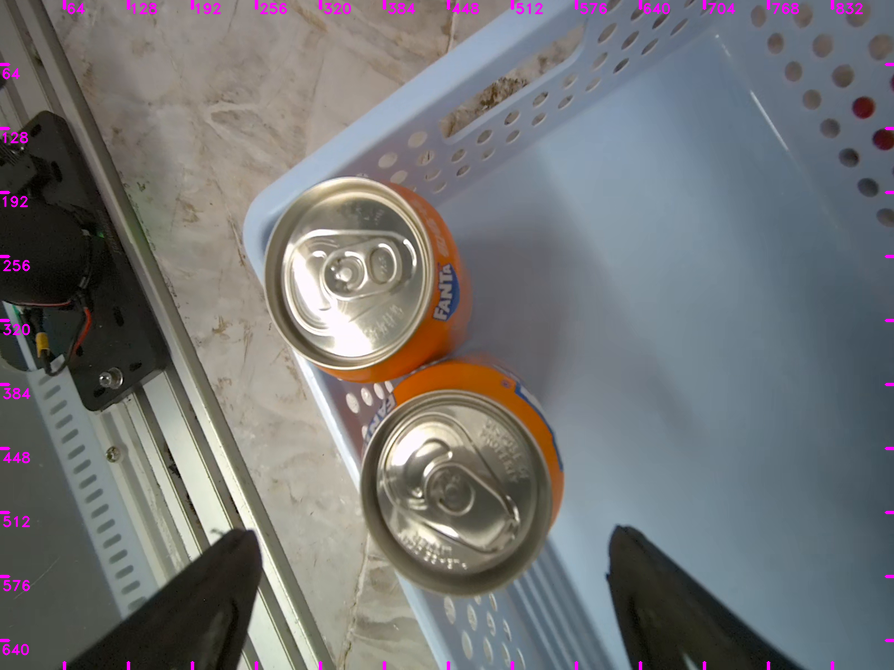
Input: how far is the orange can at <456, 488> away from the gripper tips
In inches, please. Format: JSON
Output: {"answer_in": 0.6}
